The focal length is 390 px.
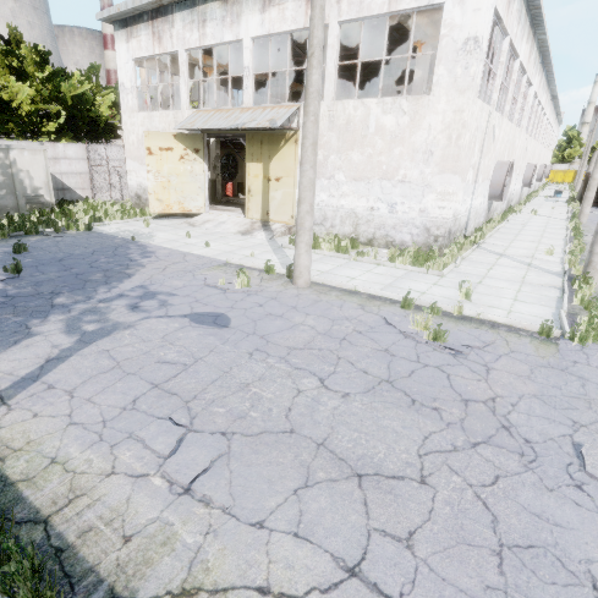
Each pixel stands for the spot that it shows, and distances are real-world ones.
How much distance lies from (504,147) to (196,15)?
16867mm

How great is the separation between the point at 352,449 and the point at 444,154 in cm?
1219

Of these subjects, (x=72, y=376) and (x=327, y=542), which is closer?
(x=327, y=542)

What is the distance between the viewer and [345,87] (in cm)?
3919

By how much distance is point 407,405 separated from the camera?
572 centimetres

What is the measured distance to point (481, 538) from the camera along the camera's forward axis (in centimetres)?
376

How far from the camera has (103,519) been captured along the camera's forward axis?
3557 millimetres

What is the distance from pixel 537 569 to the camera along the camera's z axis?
3.53 metres

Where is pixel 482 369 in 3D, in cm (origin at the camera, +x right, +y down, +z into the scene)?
(307, 121, 688)

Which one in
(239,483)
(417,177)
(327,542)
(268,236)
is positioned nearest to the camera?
(327,542)

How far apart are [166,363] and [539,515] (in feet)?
17.1

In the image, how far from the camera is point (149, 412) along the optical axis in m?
5.10

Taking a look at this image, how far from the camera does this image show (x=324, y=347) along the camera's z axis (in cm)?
727

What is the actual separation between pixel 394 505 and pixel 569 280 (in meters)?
11.6

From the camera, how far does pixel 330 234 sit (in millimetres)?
16616

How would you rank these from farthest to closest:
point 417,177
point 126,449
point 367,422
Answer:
point 417,177 > point 367,422 > point 126,449

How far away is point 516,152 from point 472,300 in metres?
21.6

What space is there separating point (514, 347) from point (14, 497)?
8114 mm

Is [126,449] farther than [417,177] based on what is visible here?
No

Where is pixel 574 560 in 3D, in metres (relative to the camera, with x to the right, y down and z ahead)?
(2.41, 2.32, 3.64)

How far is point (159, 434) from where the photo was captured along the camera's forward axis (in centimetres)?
466

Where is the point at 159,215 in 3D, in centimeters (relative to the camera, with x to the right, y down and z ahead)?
(-760, -449, 2067)

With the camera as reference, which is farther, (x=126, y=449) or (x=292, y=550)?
(x=126, y=449)
